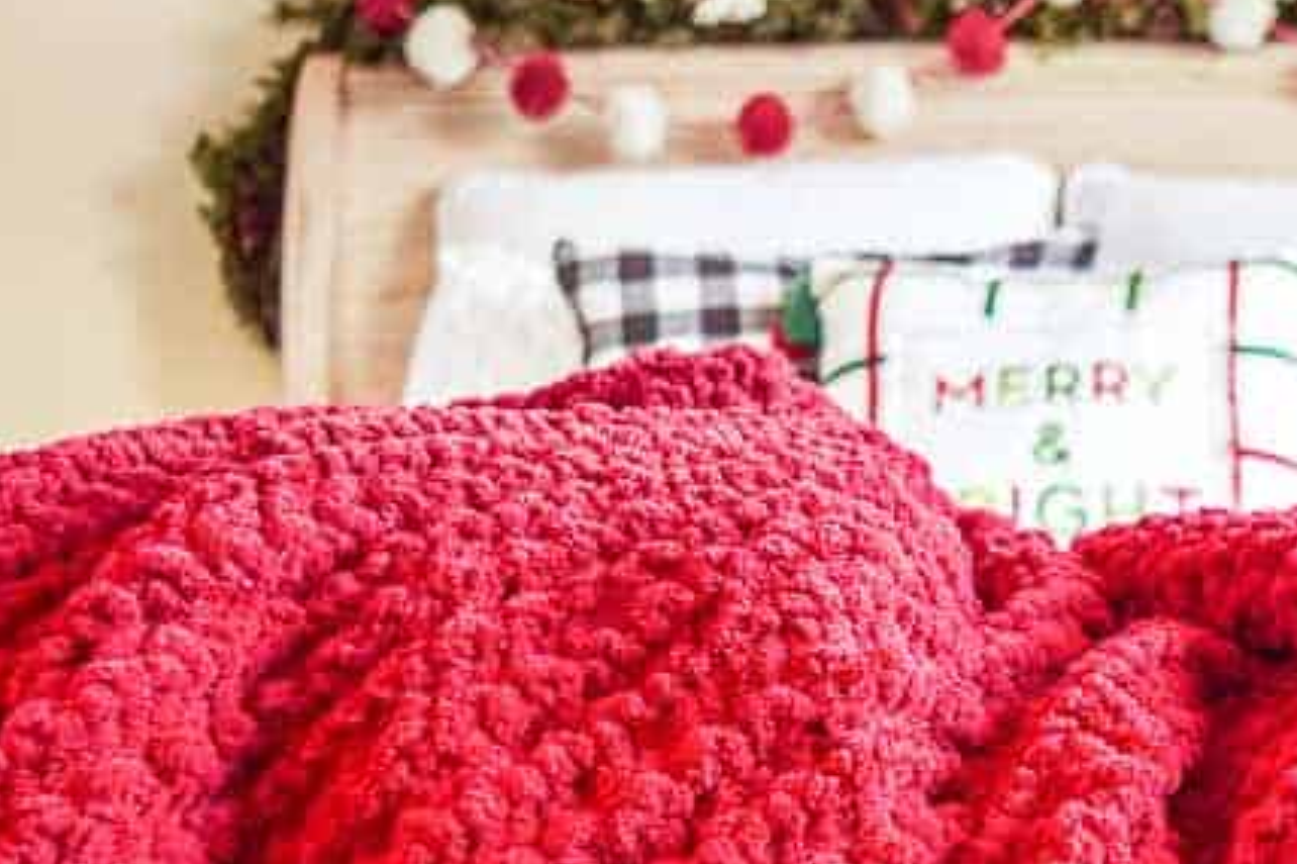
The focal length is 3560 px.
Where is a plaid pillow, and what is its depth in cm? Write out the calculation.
Pixel: (725, 295)
Opposite edges: (568, 307), (1089, 253)
Size in pixels = √((1089 − 568)² + (307 − 253)²) = 524 px
True size ≈ 48.0 cm
Distance = focal length × true size ÷ size in pixels = 3560 × 48.0 ÷ 524 = 326.1 cm
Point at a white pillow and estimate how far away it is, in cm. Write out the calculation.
Pixel: (683, 216)
Opposite edges: (434, 289), (1053, 174)
Size in pixels = √((1053 − 434)² + (289 − 174)²) = 630 px
True size ≈ 63.1 cm
Distance = focal length × true size ÷ size in pixels = 3560 × 63.1 ÷ 630 = 356.6 cm
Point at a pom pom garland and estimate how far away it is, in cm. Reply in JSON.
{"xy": [1074, 7], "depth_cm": 381.9}
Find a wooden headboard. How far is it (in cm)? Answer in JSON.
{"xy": [1159, 113], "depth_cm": 379.3}
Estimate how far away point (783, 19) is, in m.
3.833
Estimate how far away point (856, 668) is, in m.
1.848
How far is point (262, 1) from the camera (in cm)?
406.3
